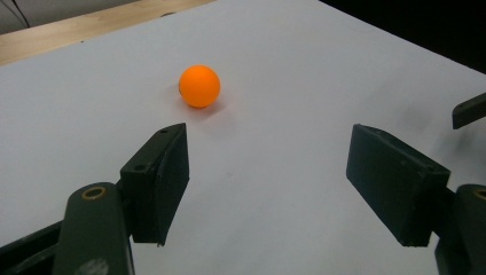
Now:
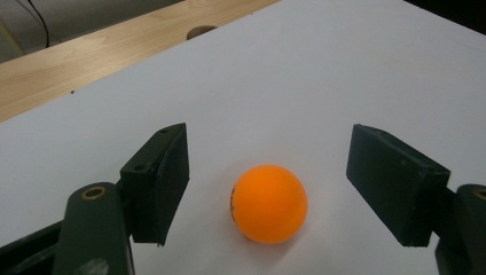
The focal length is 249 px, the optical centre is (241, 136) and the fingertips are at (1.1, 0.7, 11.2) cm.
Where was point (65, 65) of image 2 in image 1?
[71, 32]
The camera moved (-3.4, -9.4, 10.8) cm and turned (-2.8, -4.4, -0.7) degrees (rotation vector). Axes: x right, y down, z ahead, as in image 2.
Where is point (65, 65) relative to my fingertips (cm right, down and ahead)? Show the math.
In image 1: (71, 32)
Lens distortion: small
Corrected for the turn = (71, 32) rotated by (2.8, 4.4, 0.7) degrees = (96, 21)
Shift in y = 21 − 65 = -44 px
Pixels from centre = 21 − 136 = -115 px
Depth = (focal length × move down − pixels from centre × move ahead) ÷ shift = (249 × (-9.4) − (-115) × 10.8) ÷ (-44) = (-2340.6 − (-1242)) ÷ (-44) = -1098.6 ÷ (-44) = 25.0 cm
Right of the camera ≈ -17.9 cm
Down from the camera ≈ -7.2 cm
Offset = (right, down, depth) − fingertips = (-17.9, -7.2, 25.0) − (1.1, 0.7, 11.2) = (-19.0, -7.9, 13.8) cm
If I closed now, would that point be between the fingertips? no
